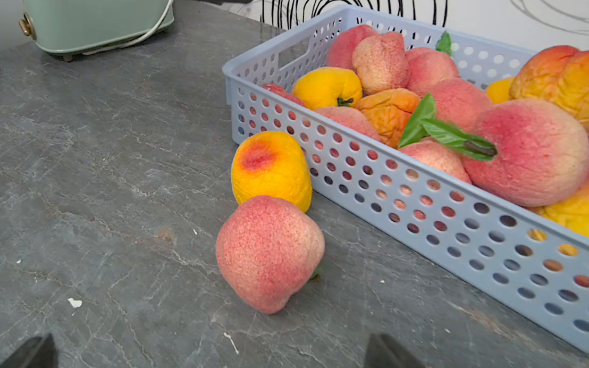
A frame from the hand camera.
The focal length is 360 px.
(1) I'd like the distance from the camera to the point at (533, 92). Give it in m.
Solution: 0.339 m
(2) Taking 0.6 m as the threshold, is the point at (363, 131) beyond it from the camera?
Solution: No
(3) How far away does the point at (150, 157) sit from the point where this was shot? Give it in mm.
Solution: 358 mm
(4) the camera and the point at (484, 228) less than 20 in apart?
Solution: Yes
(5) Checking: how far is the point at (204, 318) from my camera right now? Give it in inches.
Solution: 10.0 in
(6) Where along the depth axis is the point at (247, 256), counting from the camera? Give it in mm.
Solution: 225 mm
